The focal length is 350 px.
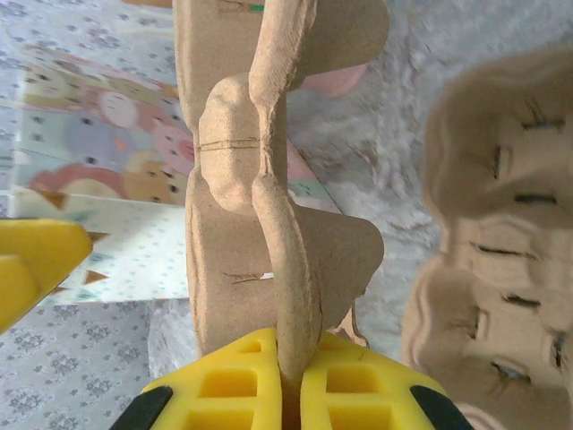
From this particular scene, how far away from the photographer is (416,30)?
0.302m

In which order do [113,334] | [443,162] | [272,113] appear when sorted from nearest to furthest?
[272,113] → [443,162] → [113,334]

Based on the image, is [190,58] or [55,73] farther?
[55,73]

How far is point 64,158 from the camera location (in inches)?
8.14

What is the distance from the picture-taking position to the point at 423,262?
0.937 ft

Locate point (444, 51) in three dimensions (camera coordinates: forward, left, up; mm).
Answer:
(281, -127, 133)

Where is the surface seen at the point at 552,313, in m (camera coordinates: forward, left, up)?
(0.198, -0.152, -0.056)

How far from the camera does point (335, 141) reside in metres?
0.373

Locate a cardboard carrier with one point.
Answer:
(246, 224)

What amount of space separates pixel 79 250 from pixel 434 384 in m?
0.167

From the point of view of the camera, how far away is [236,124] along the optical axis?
8.5 cm

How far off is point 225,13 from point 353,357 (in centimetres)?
12.8

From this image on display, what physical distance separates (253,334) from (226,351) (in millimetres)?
10

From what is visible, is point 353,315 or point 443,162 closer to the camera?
point 443,162

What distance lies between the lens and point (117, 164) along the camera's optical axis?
227 mm

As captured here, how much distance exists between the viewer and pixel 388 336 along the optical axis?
30.7cm

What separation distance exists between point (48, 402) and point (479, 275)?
0.857 m

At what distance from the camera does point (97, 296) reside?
0.884ft
